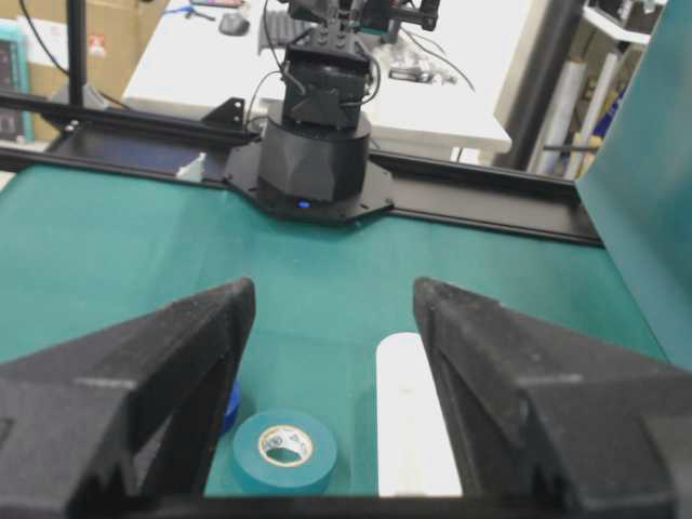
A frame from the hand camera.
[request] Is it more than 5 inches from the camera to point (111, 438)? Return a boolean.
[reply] False
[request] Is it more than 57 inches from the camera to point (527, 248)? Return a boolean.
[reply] False
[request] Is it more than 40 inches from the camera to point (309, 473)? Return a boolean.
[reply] False
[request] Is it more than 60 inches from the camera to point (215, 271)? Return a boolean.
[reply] False
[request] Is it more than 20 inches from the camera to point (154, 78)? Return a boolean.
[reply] True
